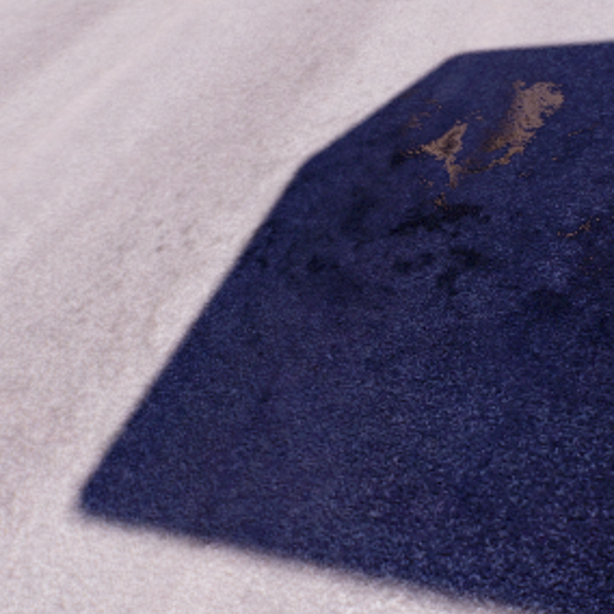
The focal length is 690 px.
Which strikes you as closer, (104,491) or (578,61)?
(104,491)

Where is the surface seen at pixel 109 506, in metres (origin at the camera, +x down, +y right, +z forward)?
(0.90, -0.86, 3.55)

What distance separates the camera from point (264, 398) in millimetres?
3611

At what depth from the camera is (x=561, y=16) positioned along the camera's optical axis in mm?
5012

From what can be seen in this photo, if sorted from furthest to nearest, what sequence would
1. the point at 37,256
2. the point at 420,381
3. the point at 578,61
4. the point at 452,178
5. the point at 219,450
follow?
1. the point at 37,256
2. the point at 578,61
3. the point at 452,178
4. the point at 219,450
5. the point at 420,381

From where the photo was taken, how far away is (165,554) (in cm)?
326

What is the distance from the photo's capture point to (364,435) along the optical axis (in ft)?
10.6

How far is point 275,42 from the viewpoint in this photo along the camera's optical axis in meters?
6.42

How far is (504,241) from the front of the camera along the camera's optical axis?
367 cm

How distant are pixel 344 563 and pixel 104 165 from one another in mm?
4079

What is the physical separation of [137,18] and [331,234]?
5103 mm

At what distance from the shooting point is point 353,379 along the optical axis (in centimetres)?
347

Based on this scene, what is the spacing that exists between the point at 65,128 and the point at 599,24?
185 inches

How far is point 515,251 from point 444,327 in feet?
1.98

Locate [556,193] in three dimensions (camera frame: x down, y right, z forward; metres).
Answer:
(-0.66, 1.45, 3.76)

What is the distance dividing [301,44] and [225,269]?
282 cm

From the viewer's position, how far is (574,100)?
14.0 feet

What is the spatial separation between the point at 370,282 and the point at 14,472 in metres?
2.02

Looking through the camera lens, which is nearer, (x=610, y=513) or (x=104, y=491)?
(x=610, y=513)

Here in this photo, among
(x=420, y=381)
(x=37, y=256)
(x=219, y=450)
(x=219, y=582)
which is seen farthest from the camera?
(x=37, y=256)

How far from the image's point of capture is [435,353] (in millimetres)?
3368

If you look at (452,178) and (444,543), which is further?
(452,178)

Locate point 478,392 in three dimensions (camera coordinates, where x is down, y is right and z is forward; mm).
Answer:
(386, 803, 3127)
